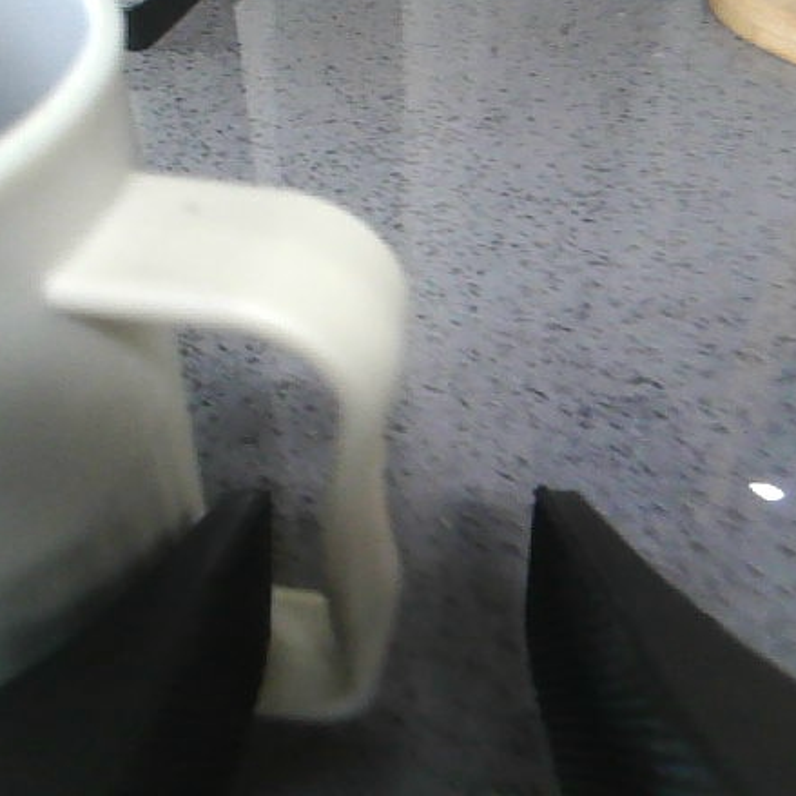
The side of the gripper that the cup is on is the left.
